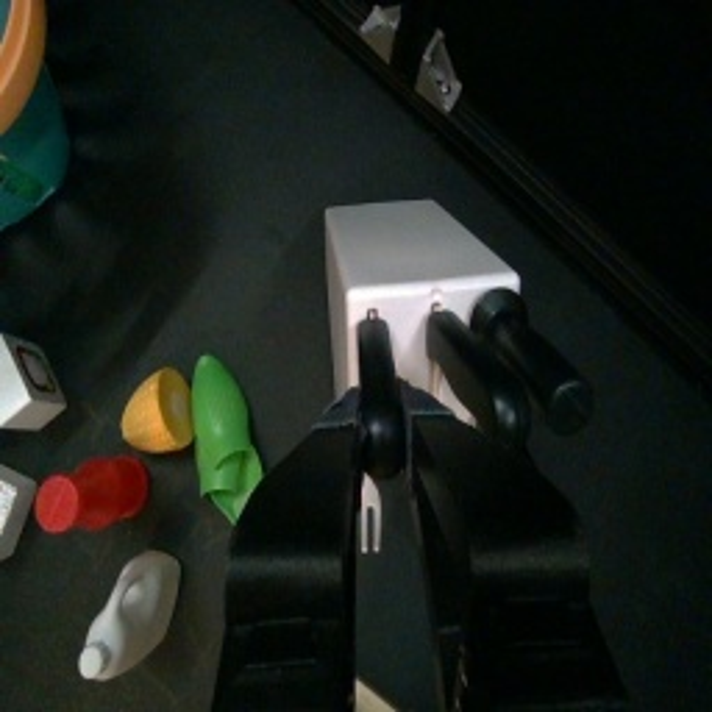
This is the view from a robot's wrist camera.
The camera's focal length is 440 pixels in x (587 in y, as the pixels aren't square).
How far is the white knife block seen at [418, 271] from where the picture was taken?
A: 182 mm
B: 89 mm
A

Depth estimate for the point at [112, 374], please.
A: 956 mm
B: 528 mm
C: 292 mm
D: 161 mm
C

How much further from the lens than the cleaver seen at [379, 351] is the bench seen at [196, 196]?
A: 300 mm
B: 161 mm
B

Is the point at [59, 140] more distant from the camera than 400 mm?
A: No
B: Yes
A

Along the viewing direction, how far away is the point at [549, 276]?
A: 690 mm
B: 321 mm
B

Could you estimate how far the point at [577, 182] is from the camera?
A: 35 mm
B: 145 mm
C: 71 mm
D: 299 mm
D

